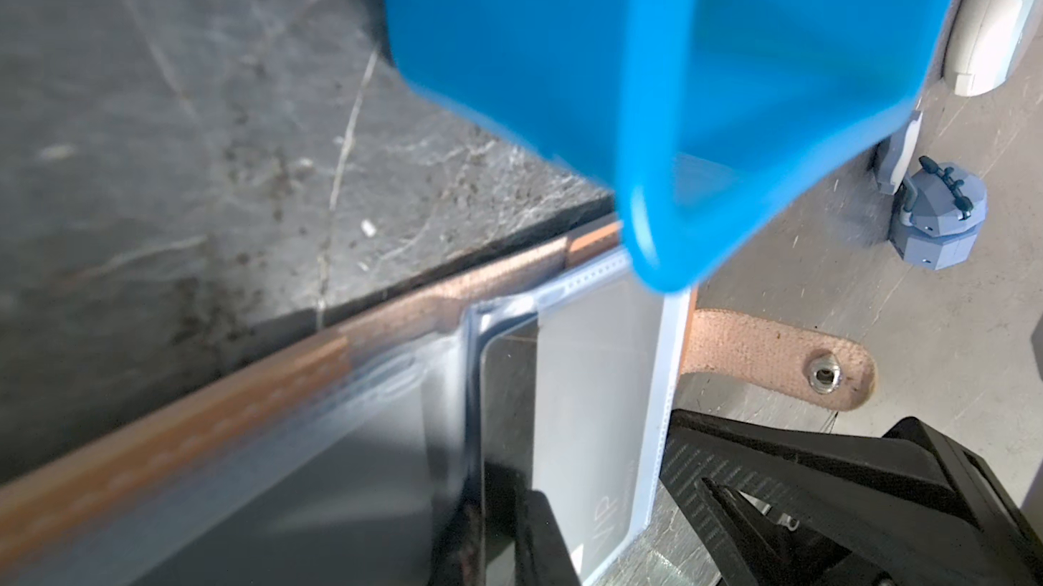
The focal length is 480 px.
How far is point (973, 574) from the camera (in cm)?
11.3
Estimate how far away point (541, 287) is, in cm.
8.5
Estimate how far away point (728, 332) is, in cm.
14.7
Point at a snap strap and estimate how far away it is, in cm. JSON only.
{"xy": [775, 355], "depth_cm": 14.2}
